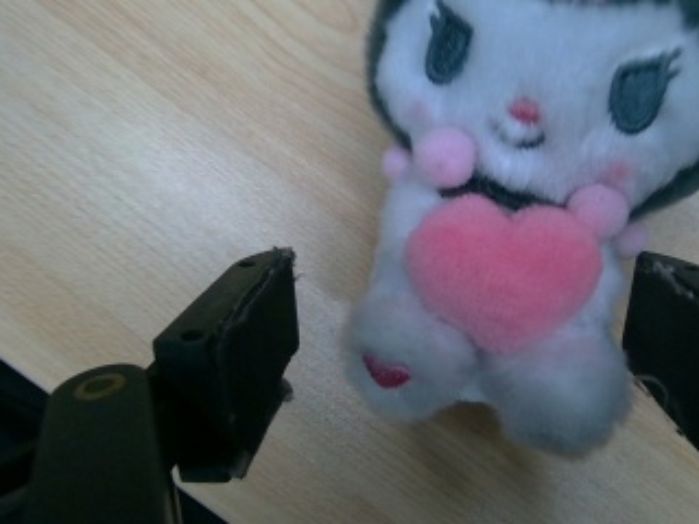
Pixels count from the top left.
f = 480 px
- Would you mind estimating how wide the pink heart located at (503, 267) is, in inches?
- I'd say 1.0 inches.
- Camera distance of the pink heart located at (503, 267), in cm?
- It's roughly 7.2 centimeters from the lens.
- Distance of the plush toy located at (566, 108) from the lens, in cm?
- 7.4 centimeters.
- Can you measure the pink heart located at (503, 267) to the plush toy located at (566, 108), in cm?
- roughly 2.7 centimeters
